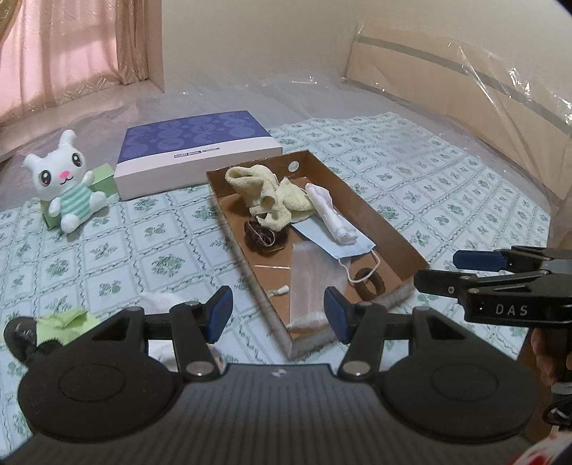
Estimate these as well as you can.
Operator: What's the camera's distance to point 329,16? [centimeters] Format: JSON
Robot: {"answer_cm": 125.8}
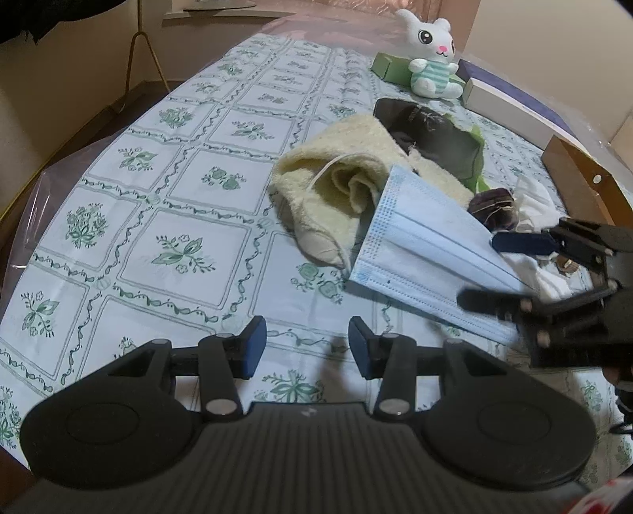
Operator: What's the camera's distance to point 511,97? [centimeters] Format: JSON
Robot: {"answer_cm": 47.5}
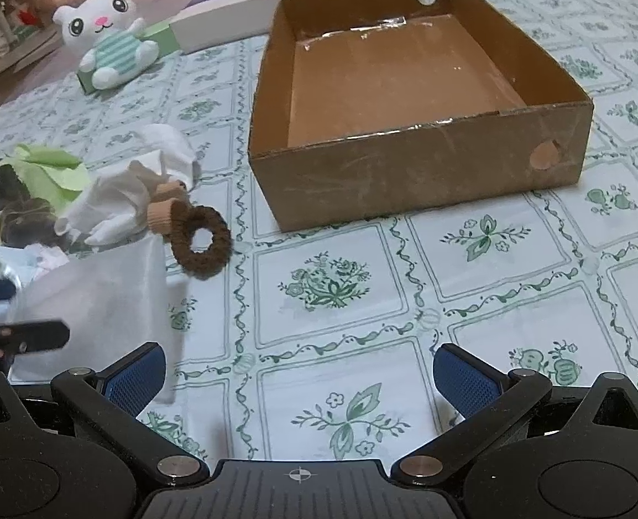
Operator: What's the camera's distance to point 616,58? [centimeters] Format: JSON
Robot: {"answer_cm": 32.9}
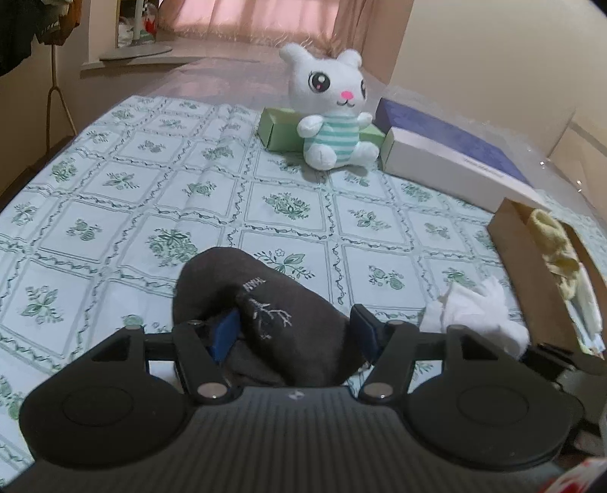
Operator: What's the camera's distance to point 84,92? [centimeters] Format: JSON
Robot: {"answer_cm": 96.8}
